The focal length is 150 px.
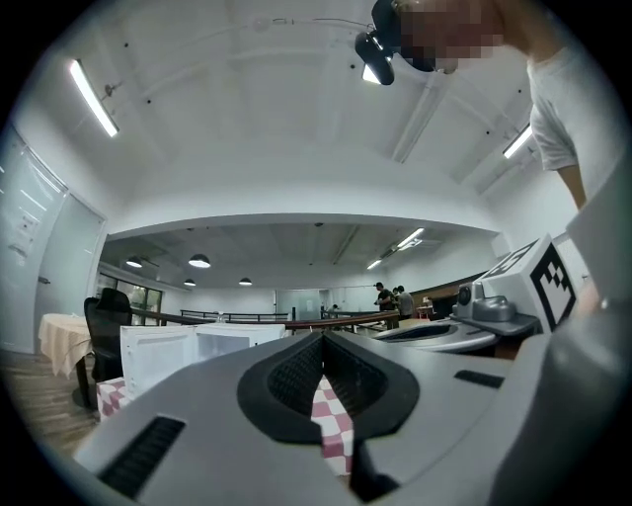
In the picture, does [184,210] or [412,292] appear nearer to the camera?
[184,210]

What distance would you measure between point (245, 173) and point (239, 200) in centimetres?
48.8

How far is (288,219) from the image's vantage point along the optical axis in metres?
1.738

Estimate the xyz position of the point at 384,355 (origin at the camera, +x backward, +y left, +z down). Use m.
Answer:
(-0.059, -0.032, 0.047)

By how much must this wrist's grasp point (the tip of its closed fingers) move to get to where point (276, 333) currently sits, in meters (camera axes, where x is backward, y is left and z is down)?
(-0.459, 0.180, 0.272)

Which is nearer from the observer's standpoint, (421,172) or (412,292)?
(421,172)

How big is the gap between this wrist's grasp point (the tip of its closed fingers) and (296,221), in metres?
1.749

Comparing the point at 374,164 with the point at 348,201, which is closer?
the point at 348,201

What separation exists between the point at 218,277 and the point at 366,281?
546.4 cm

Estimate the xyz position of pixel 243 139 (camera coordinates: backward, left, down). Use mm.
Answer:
(-1998, 1251, -1961)

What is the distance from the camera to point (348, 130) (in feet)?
6.266

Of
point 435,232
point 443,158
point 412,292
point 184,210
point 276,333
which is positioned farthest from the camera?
point 412,292

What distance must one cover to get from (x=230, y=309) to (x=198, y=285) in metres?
1.645

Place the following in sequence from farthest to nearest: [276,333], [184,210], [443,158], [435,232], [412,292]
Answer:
[412,292], [435,232], [443,158], [184,210], [276,333]

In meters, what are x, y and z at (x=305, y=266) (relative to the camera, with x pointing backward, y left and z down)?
(-5.279, 0.420, 0.388)

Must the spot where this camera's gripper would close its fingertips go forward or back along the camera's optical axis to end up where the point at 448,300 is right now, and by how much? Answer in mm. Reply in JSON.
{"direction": "forward", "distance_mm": 737}

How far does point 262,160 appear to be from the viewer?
1901 mm

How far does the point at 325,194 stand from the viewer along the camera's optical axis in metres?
1.779

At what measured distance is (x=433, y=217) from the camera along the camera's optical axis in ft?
6.043

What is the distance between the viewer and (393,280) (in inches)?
211.85

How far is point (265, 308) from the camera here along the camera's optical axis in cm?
476.8

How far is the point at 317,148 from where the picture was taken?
205.9 cm

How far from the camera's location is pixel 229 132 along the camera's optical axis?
5.992 ft

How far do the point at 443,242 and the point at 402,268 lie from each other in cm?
187.9

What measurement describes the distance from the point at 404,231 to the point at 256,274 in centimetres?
517.8

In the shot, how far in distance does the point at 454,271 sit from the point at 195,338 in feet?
18.009

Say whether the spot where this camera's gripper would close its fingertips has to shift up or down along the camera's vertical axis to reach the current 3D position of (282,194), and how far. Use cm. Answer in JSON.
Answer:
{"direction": "up", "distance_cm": 80.5}
